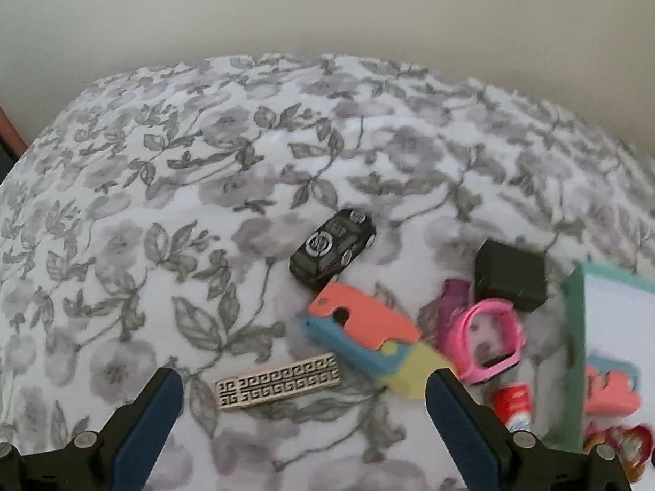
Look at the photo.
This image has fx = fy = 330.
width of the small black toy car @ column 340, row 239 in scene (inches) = 1.3
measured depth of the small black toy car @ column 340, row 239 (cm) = 22.4
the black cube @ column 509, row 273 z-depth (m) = 0.192
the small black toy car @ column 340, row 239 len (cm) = 7.3
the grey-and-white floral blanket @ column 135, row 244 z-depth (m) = 0.283
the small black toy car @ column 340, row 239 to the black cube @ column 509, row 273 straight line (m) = 0.121
